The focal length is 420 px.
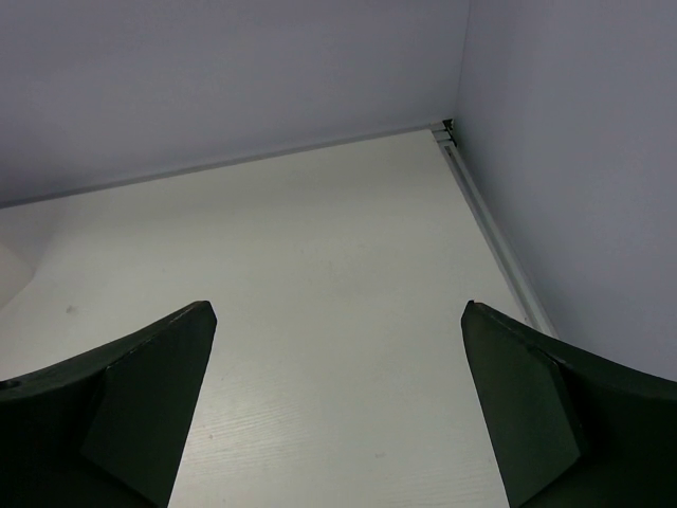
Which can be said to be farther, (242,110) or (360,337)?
(242,110)

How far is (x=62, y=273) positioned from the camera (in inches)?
25.49

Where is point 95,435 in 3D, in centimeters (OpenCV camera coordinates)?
(-4.6, 3.5, 7.9)

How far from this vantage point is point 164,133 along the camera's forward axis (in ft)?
2.39

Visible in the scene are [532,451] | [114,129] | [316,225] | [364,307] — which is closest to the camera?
[532,451]

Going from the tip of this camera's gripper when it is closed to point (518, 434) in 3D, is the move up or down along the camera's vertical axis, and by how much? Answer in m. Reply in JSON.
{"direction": "down", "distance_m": 0.024}

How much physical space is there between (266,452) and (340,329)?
0.17 metres

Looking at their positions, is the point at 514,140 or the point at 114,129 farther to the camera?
the point at 114,129

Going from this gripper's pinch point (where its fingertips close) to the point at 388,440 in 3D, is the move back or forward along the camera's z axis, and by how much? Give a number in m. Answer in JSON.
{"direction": "forward", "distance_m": 0.302}

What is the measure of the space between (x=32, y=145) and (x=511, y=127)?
0.78 meters

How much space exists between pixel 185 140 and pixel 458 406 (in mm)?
618

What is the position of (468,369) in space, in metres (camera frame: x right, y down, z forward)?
(0.157, 0.138, 0.489)

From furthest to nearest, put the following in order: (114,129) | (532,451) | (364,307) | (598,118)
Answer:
1. (114,129)
2. (364,307)
3. (598,118)
4. (532,451)

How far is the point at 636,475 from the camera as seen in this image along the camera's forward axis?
0.203ft

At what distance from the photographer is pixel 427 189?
26.57 inches

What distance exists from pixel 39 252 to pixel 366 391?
58.2 cm

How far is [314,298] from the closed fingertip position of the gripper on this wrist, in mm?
425

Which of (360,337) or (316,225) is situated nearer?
(360,337)

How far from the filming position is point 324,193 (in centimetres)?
69.5

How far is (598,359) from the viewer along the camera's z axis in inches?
3.46

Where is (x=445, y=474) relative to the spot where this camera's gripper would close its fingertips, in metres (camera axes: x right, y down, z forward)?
(0.114, 0.208, 0.277)

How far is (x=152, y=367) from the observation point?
0.10m

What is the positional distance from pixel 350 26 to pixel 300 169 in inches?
9.46

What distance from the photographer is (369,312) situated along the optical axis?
0.55m

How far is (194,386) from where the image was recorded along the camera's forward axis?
0.427 feet

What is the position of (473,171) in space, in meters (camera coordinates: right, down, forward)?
(0.245, -0.142, 0.736)

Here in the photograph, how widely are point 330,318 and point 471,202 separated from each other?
30.4 cm
